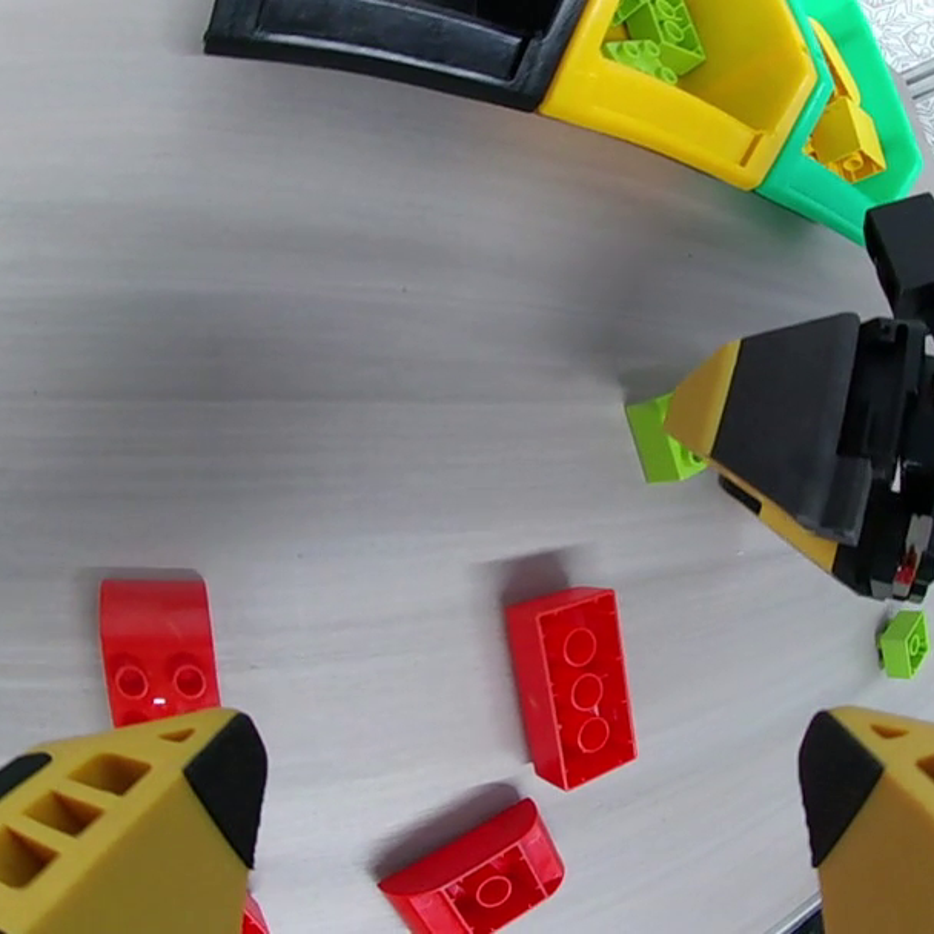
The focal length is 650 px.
Query: is the gripper right of the yellow bin at pixel column 724, row 122
Write 1 for yes and 0 for no.
Result: 0
Query: How far above or below the gripper's pointing line does the yellow bin at pixel column 724, row 122 sit in the in-hand camera? Roughly is fine. Tell me briefly.
Result: Shift 4 inches up to line up.
Query: Distance between end-effector fingertips and the red lego at pixel column 566, row 647? Roughly is fine. Tell me briefly.
Result: My estimate: 5 inches.
Query: I need the distance from the fingertips to the green lego at pixel column 904, row 644. Roughly is fine. Reply in plain English.
Result: About 13 inches from the green lego at pixel column 904, row 644.
Query: How far ahead of the fingertips, in the direction they point, is the yellow bin at pixel column 724, row 122? Roughly is fine. Tell me briefly.
Result: Estimated 8 inches.
